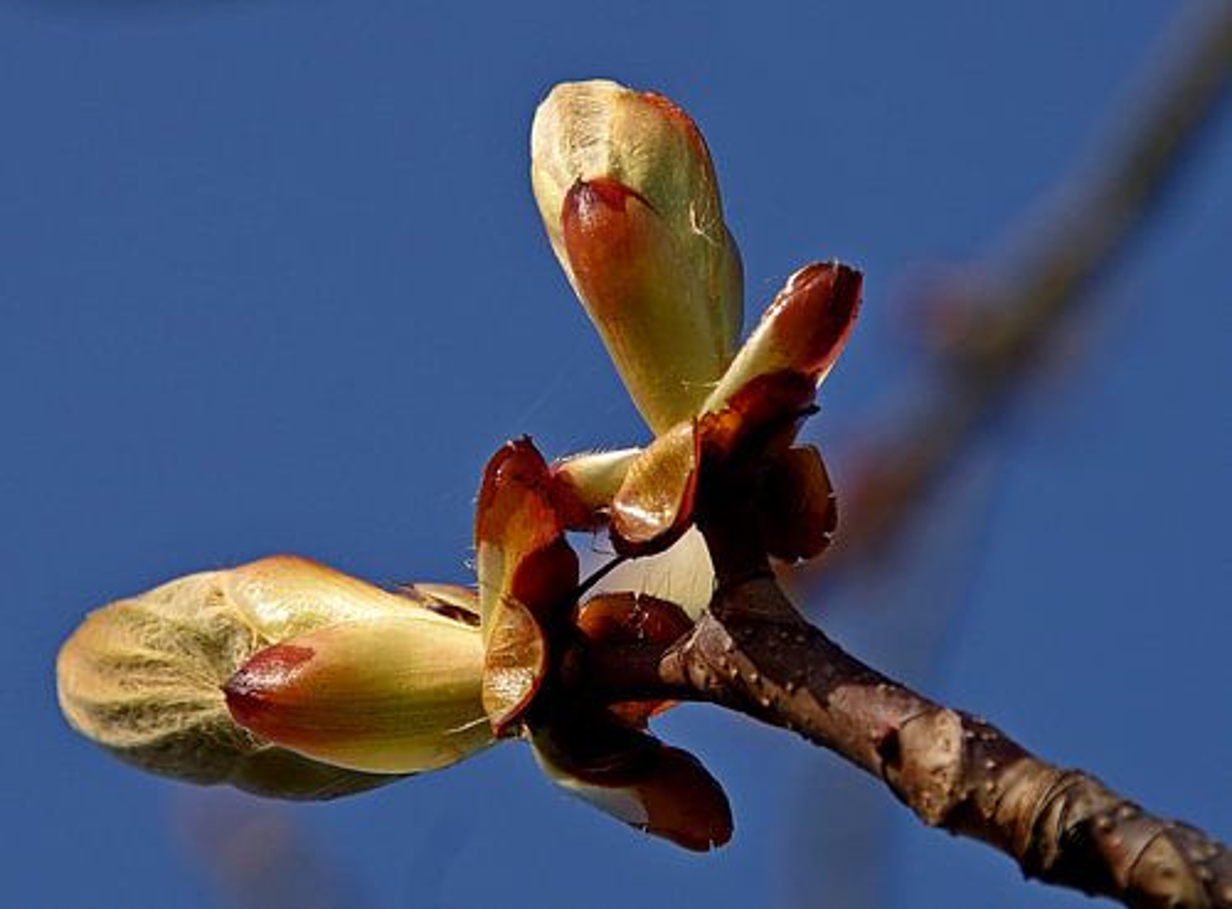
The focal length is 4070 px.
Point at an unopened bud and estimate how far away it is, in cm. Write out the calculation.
Location: (195, 656)
Edges: (62, 705), (471, 626)
Apparent size = sqrt((471 - 62)^2 + (705 - 626)^2) = 417 px
Real size: about 2.5 cm
Depth = focal length * real size / apparent size = 4070 * 2.5 / 417 = 24.4 cm
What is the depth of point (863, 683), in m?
0.215
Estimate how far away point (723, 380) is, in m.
0.230
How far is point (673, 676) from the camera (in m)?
0.227
